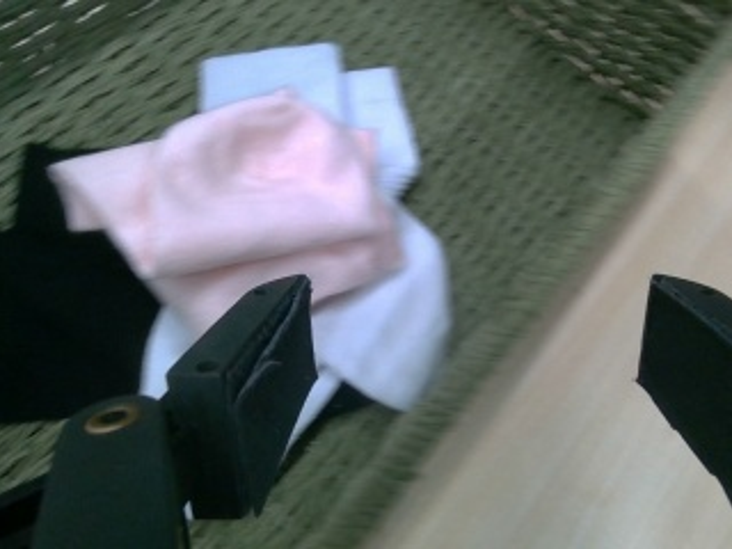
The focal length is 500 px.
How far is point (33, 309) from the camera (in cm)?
19.0
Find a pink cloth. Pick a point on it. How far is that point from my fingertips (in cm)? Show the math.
Where the fingertips would meet: at (472, 307), depth ≈ 11.4 cm
Pink cloth: at (232, 204), depth ≈ 18.4 cm
Ahead = object depth − fingertip depth = 18.4 − 11.4 = 7.0 cm
Right of the fingertips ≈ -8.3 cm
Down from the fingertips ≈ -3.4 cm
Straight-line distance = √(ahead² + right² + down²) = √(7.0² + (-8.3)² + (-3.4)²) = 11.4 cm
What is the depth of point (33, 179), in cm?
21.7
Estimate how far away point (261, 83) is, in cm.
24.5
